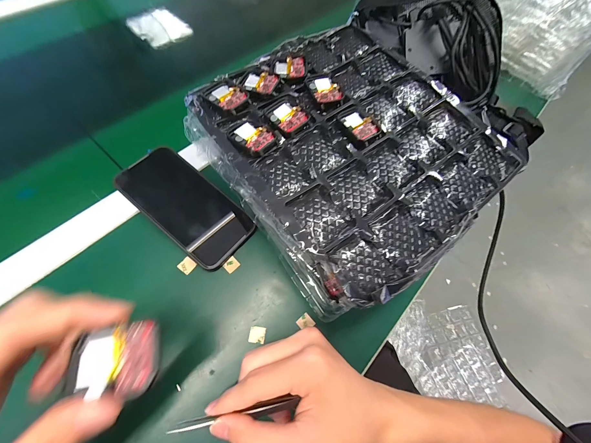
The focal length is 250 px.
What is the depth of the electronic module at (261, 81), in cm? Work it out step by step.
Edges: (243, 83), (278, 83)
Real size ~ 3.9 cm
Size in pixels = 278 - 243 = 35 px
Depth = focal length * real size / size in pixels = 250 * 3.9 / 35 = 27.9 cm
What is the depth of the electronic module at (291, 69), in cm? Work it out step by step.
Edges: (274, 68), (305, 68)
Real size ~ 3.7 cm
Size in pixels = 305 - 274 = 31 px
Depth = focal length * real size / size in pixels = 250 * 3.7 / 31 = 29.8 cm
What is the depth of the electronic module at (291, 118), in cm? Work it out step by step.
Edges: (277, 106), (300, 128)
Real size ~ 3.3 cm
Size in pixels = sqrt((300 - 277)**2 + (128 - 106)**2) = 32 px
Depth = focal length * real size / size in pixels = 250 * 3.3 / 32 = 25.8 cm
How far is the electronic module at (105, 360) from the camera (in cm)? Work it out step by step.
Edges: (69, 360), (159, 360)
Real size ~ 4.9 cm
Size in pixels = 159 - 69 = 90 px
Depth = focal length * real size / size in pixels = 250 * 4.9 / 90 = 13.6 cm
